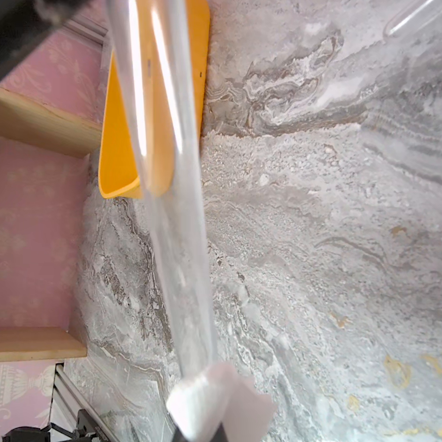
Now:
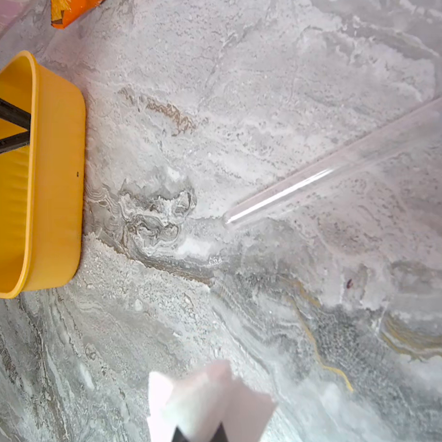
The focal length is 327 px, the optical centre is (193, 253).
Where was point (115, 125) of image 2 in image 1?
[243, 16]
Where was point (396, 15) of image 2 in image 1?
out of view
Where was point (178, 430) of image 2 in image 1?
on the gripper
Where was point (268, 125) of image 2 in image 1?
out of view
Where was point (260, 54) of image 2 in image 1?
out of view
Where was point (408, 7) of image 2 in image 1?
out of view
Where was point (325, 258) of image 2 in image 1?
out of view
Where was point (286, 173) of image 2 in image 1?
out of view
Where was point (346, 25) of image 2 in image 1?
out of view
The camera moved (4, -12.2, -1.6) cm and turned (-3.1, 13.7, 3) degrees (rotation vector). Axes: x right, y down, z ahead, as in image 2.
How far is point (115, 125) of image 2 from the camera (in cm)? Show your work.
In image 1: (243, 16)
Lens distortion: small, but non-square pixels can throw off triangulation
Estimated depth ≈ 34.0 cm
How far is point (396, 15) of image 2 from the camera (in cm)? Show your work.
In image 1: out of view, so can't triangulate
Estimated depth ≈ 17.6 cm
